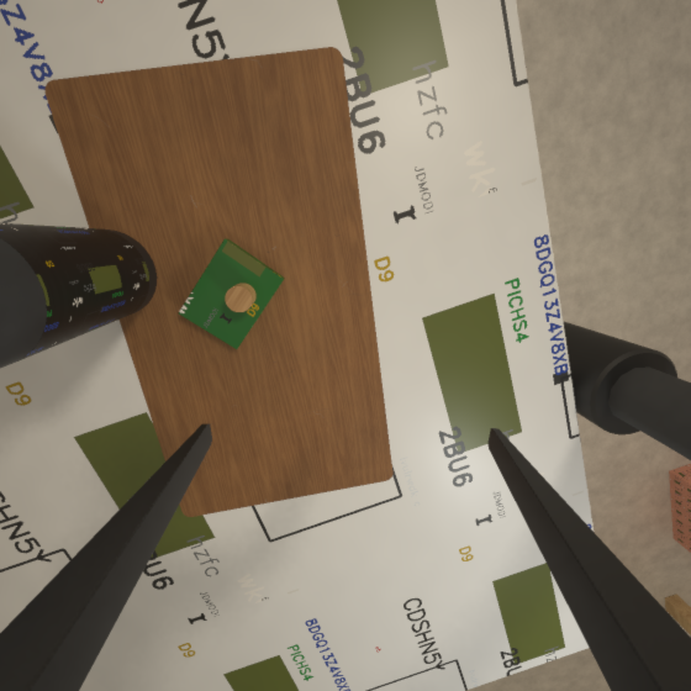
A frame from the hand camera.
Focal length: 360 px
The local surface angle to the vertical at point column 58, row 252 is 0°.
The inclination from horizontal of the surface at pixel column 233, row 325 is 0°.
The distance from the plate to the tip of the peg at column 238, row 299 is 22 millimeters.
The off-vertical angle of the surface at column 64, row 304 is 0°.
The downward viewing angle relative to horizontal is 73°.
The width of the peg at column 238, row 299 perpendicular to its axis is 20 millimeters.
